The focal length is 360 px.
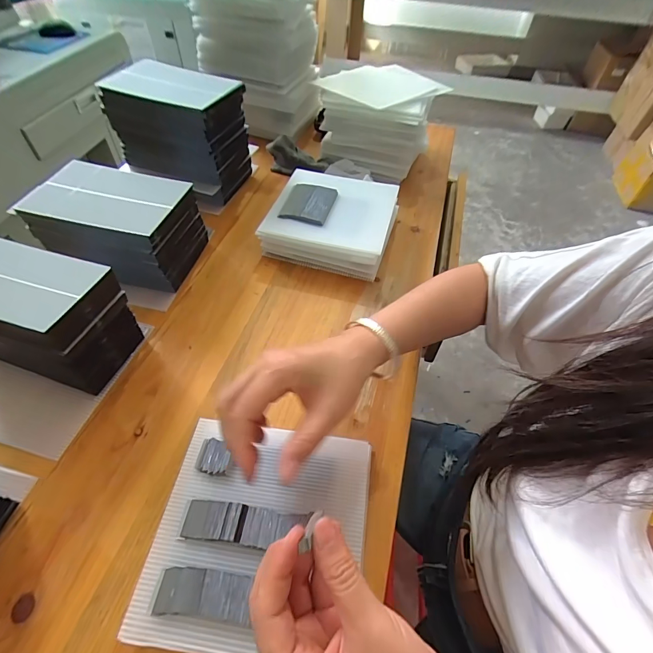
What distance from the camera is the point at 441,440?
59.7 centimetres

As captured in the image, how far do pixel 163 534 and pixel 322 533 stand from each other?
0.515 ft

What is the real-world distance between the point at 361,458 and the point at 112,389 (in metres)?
0.261

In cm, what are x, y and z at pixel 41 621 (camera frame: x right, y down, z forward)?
(-20.3, 21.0, 25.8)

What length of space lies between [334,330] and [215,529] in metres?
0.235

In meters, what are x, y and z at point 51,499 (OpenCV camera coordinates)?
(-0.233, 0.146, 0.306)

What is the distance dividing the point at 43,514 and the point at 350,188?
0.501 metres

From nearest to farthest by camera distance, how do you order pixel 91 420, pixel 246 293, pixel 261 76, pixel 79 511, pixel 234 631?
pixel 234 631 → pixel 79 511 → pixel 91 420 → pixel 246 293 → pixel 261 76

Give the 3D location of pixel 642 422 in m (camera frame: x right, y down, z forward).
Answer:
(0.177, 0.054, 0.203)

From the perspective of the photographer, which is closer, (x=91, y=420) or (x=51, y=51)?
(x=91, y=420)

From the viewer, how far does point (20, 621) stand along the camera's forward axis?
0.844 ft

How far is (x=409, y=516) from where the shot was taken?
56.1 cm

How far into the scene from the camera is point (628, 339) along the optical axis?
0.821 feet

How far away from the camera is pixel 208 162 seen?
1.666ft

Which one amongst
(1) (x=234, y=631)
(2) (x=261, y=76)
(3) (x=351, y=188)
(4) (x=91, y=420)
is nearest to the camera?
(1) (x=234, y=631)

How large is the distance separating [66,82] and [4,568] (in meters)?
1.318

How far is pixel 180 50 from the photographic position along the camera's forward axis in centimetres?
174.5

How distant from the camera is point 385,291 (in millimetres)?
472

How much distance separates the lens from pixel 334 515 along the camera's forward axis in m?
0.304

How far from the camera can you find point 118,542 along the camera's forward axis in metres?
0.289

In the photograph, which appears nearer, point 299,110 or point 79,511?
point 79,511

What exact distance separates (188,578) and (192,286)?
1.040 ft

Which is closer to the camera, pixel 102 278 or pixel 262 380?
pixel 262 380
